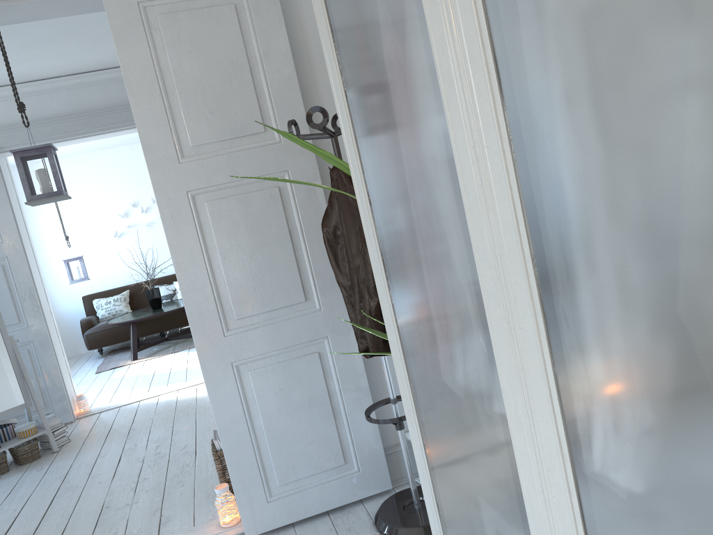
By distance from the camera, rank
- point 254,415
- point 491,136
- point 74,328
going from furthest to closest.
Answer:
point 74,328, point 254,415, point 491,136

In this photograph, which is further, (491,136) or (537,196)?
(537,196)

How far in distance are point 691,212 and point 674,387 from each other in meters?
0.70

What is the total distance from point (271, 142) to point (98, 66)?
3.25 m

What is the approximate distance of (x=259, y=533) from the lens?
2.63 meters

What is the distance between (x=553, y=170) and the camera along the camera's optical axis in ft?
9.29

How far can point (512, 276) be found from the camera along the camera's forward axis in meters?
0.58

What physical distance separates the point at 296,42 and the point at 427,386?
1822 millimetres

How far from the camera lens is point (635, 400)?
8.16 feet

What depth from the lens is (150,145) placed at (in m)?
2.41

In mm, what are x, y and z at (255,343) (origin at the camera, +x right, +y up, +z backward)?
(-418, -267, -2565)

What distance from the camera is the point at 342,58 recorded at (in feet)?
11.6

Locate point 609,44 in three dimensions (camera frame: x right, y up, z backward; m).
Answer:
(1.07, 0.99, -2.60)

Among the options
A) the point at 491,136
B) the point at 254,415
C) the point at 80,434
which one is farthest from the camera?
the point at 80,434

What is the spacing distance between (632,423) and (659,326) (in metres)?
0.41

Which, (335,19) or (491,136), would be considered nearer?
(491,136)

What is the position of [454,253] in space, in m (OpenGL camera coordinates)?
(0.51, 0.13, -3.19)

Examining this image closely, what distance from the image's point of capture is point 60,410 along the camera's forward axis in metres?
5.22

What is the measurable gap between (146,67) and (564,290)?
6.53 ft

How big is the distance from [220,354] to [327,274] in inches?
21.8

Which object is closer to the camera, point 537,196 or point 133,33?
point 133,33

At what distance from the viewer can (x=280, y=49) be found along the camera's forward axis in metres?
2.51

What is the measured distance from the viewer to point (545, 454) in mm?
608
